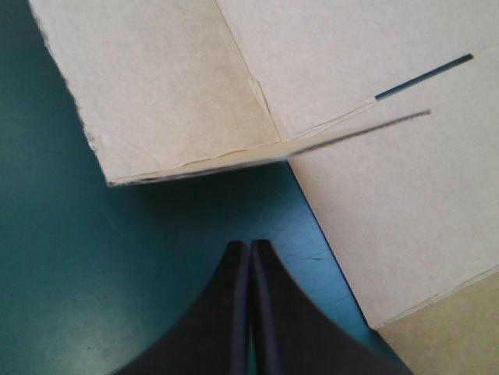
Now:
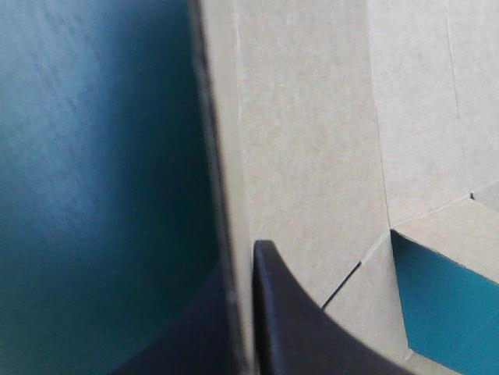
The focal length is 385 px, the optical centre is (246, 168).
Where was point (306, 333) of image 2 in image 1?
on the gripper
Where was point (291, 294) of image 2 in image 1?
on the gripper
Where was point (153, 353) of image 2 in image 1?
on the gripper
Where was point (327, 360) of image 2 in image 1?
on the gripper
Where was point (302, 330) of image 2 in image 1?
on the gripper
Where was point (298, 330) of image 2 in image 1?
on the gripper
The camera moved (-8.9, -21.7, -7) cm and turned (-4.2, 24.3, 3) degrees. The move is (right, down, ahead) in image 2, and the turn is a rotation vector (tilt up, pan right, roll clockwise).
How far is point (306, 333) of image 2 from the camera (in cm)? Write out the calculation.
In image 1: it moves with the camera, so can't triangulate
Estimated depth ~ 7.0 cm
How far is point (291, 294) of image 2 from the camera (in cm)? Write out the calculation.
In image 1: it moves with the camera, so can't triangulate
Estimated depth ~ 8.5 cm
